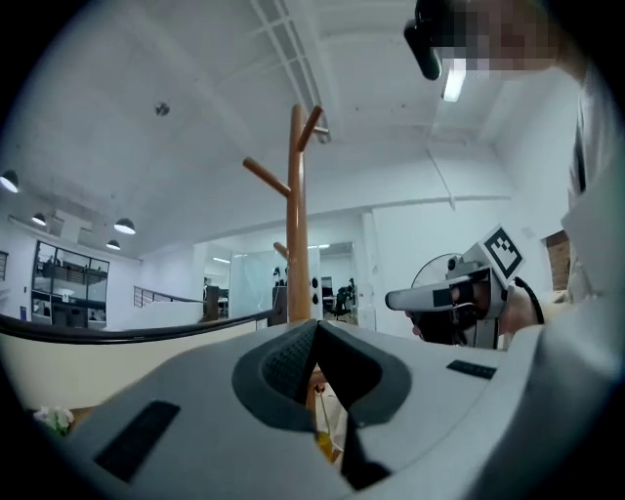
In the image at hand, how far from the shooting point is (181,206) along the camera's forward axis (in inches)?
117.52

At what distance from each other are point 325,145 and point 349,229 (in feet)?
6.465

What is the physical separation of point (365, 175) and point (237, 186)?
2.182 metres

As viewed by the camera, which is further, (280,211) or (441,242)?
(280,211)

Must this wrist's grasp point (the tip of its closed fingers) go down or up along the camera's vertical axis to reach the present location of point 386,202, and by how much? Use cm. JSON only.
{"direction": "up", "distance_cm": 60.7}

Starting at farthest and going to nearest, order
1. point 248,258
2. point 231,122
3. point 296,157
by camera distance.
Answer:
point 248,258
point 231,122
point 296,157

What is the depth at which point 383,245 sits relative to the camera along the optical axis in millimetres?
1573

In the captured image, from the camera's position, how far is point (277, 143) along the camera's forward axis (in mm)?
2226

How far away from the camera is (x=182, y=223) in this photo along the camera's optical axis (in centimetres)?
280.5

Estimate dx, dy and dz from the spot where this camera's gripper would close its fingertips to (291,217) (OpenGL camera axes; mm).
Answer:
(-42, 102, -113)

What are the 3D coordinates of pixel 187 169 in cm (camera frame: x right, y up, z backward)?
(-280.4, 177.8, -246.4)

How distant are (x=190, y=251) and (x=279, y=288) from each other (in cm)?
273.5

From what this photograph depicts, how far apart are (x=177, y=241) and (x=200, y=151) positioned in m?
2.093

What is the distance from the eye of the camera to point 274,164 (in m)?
2.275

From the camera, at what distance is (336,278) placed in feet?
15.086

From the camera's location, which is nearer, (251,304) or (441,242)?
(441,242)

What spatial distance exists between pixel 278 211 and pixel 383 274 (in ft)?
5.185

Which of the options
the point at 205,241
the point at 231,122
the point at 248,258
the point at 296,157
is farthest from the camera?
the point at 248,258

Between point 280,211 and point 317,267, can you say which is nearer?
point 280,211

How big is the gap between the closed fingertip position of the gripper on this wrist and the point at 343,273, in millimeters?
4603

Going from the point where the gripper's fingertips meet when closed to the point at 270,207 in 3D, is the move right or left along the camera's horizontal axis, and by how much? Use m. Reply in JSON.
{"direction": "left", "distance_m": 0.652}

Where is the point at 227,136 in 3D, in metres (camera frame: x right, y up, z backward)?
(-1.473, 1.922, -1.936)

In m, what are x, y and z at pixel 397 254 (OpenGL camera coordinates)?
(0.936, -0.062, -1.508)

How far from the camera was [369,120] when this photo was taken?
1.679 meters

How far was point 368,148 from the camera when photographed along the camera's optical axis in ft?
6.077

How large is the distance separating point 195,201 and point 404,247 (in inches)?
160.55

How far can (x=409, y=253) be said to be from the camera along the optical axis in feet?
4.825
